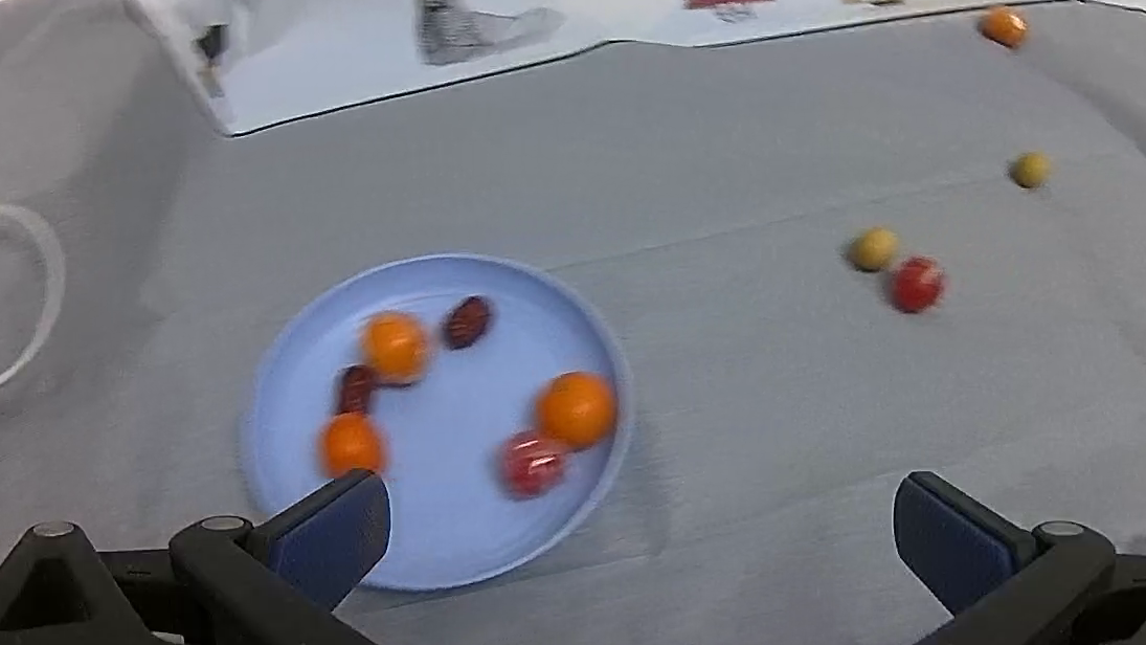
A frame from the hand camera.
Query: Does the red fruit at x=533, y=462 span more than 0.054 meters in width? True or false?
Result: false
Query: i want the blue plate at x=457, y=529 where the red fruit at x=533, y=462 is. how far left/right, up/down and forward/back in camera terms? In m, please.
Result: 0.037 meters right, 0.034 meters up, 0.001 meters forward
